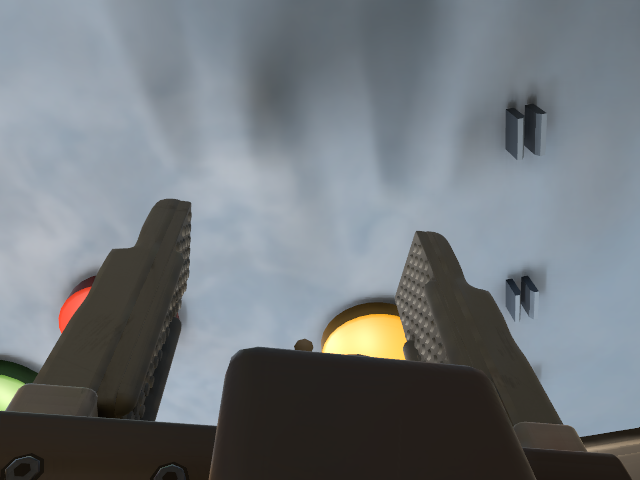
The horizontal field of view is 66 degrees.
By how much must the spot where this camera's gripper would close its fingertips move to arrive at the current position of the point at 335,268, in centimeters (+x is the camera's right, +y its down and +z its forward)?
(1.3, 0.9, 6.0)

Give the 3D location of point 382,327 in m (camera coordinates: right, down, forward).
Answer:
(0.029, 0.040, 0.225)

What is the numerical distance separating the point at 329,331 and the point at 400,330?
0.108ft

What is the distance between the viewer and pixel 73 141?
7.20 inches

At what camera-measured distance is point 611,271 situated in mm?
226

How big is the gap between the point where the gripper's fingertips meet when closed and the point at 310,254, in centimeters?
5.6

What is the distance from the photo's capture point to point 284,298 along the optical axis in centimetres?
22.6

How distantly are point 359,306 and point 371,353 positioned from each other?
24 mm

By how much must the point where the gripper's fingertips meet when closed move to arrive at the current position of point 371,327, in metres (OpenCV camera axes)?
(0.030, 0.036, 0.067)

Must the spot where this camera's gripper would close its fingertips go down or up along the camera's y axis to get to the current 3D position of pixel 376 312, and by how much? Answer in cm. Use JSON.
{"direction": "down", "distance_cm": 2.9}

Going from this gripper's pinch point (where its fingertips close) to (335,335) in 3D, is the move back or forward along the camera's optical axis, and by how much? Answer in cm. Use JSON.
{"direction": "forward", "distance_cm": 6.8}

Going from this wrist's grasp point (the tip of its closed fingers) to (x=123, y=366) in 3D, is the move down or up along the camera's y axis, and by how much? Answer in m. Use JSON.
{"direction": "down", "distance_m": 0.019}

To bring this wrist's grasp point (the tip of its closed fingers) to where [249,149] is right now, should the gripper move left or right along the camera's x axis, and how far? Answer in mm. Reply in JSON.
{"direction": "left", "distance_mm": 21}

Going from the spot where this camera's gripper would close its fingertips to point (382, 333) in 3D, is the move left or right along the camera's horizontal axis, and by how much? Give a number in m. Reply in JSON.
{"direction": "right", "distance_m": 0.035}

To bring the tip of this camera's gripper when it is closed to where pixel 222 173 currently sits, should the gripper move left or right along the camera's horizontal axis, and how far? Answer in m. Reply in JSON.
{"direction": "left", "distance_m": 0.032}

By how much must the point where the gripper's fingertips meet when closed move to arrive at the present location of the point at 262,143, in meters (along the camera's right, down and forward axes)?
(-0.016, -0.041, 0.029)

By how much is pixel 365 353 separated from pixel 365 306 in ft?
0.078

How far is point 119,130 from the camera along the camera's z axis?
182 millimetres

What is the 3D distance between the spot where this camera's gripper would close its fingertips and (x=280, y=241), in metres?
0.053

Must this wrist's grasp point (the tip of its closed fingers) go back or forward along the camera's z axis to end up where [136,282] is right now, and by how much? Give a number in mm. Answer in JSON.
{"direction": "back", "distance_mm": 49}
